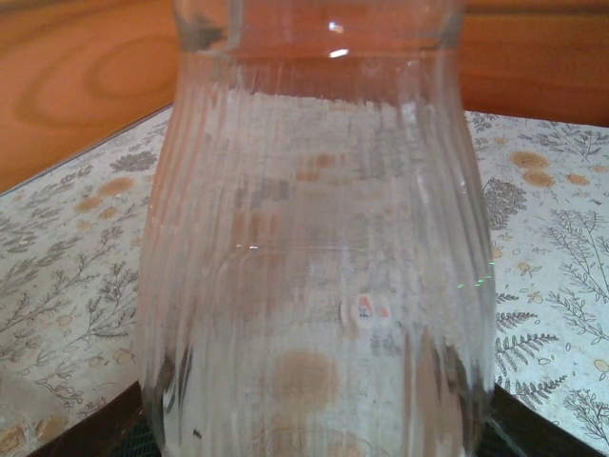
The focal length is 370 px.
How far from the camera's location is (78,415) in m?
0.230

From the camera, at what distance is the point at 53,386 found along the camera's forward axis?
9.72 inches

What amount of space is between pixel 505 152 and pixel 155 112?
0.544 m

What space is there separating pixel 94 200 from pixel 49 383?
9.26 inches

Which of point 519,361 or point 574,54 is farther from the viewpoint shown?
point 574,54

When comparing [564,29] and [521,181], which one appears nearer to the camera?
[521,181]

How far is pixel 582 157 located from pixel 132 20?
0.674 meters

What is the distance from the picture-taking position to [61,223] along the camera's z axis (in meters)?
0.395

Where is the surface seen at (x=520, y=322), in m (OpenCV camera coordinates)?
(0.152, 0.067, 0.260)

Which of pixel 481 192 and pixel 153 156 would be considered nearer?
pixel 481 192

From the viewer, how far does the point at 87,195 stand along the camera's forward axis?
43.5 cm

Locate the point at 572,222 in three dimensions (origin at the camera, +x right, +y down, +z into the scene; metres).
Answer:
(0.246, -0.005, 0.338)

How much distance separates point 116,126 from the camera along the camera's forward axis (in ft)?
2.033

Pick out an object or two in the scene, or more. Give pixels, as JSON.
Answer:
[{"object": "ribbed clear bottle", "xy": [314, 286]}]

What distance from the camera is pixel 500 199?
372 mm

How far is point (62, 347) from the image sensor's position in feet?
0.886

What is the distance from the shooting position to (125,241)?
36.3 centimetres

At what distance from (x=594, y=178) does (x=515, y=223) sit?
0.130m
